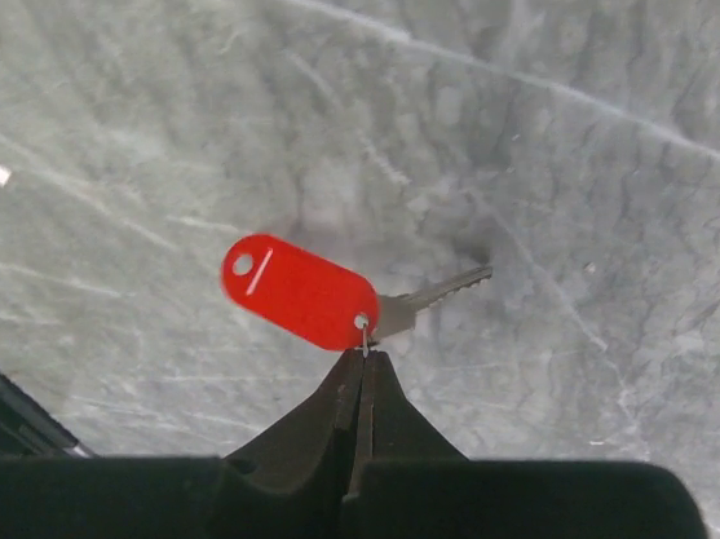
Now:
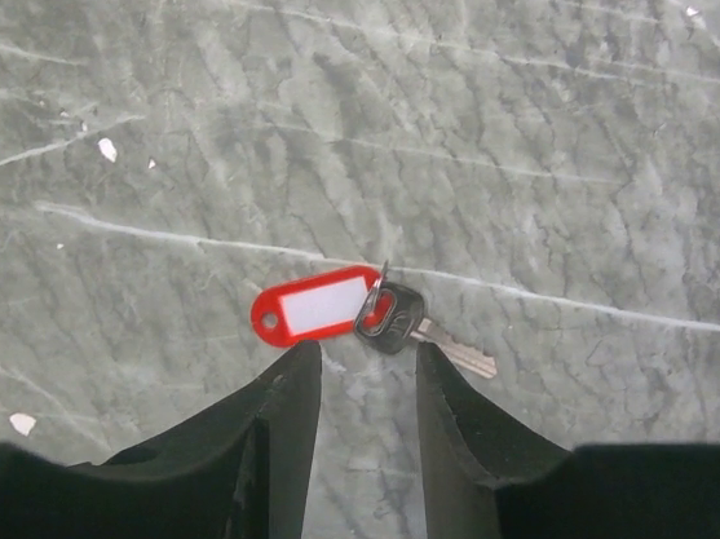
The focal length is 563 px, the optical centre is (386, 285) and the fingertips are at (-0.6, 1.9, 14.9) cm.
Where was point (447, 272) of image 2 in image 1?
[585, 92]
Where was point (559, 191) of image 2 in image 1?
out of view
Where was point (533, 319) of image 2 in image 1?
[670, 169]
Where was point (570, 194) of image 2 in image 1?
out of view
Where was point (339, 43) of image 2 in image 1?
out of view
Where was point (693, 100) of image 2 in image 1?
out of view
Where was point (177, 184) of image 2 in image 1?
out of view
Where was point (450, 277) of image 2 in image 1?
[586, 100]
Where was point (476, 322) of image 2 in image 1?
[595, 160]
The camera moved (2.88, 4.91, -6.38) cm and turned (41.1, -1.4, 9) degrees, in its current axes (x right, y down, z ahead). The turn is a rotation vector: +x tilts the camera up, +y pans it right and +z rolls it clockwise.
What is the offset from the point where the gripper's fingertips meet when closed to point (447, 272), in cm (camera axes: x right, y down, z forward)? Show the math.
Same point in image 1: (585, 92)
Lens distortion: small
Without the rotation = (585, 92) rotated by (-41.1, 1.4, -9) degrees = (602, 481)
Shift in y = 481 - 272 = 209 px
Pixels from centre = 481 - 285 = 196 px
Depth = (focal length * move down - pixels from centre * move ahead) / shift = (563 * 4.91 - 196 * (-6.38)) / 209 = (2764.33 - (-1250.48)) / 209 = 4014.81 / 209 = 19.2 cm
Right of the camera = (x - centre x) * depth / focal length = (447 - 386) * 19.2 / 563 = 2.1 cm
Down from the camera = (y - centre y) * depth / focal length = (272 - 285) * 19.2 / 563 = -0.4 cm
Offset = (right, down, depth) - fingertips = (2.1, -0.4, 19.2) - (-0.6, 1.9, 14.9) = (2.7, -2.3, 4.3) cm
Between the fingers? no
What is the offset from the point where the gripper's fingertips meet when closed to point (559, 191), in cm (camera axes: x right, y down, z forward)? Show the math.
Same point in image 1: out of view, so can't triangulate
Depth by eye: about 18.7 cm
Right of the camera = (x - centre x) * depth / focal length = (559 - 386) * 18.7 / 563 = 5.7 cm
Down from the camera = (y - centre y) * depth / focal length = (191 - 285) * 18.7 / 563 = -3.1 cm
Offset = (right, down, depth) - fingertips = (5.7, -3.1, 18.7) - (-0.6, 1.9, 14.9) = (6.3, -5.0, 3.8) cm
Between the fingers? no
